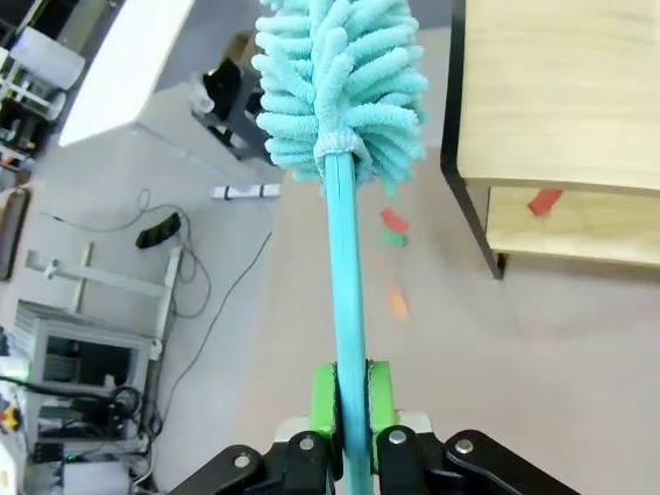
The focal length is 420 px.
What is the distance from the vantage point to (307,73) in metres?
0.133

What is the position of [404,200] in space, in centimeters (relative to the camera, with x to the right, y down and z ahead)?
(11.7, -7.4, 65.7)

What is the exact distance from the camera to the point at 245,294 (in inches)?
73.79

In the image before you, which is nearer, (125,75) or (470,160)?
(470,160)

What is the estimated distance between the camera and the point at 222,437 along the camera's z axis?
172.6 cm

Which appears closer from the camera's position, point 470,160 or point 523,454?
point 470,160

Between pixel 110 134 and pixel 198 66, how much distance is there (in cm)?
101.9

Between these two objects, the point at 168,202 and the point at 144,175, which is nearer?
the point at 168,202

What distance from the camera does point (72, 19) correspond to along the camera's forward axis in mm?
3938

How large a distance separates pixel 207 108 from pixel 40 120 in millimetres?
3470

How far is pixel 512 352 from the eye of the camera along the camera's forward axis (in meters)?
0.522

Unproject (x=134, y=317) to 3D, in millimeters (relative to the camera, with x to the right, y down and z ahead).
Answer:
(-1098, 384, 2180)

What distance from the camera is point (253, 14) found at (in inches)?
94.90

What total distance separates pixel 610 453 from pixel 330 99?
22.13 inches

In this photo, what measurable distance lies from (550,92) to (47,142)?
4787 mm

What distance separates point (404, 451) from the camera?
94mm

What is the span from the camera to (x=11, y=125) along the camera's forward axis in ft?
10.997
